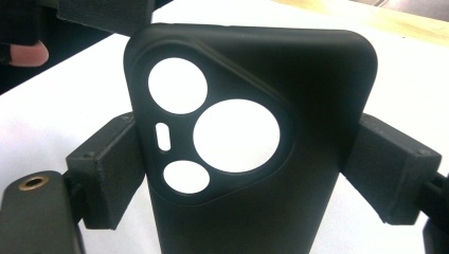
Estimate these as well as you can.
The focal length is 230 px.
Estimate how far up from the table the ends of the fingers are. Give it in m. 0.110 meters
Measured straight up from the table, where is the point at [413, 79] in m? 0.000 meters
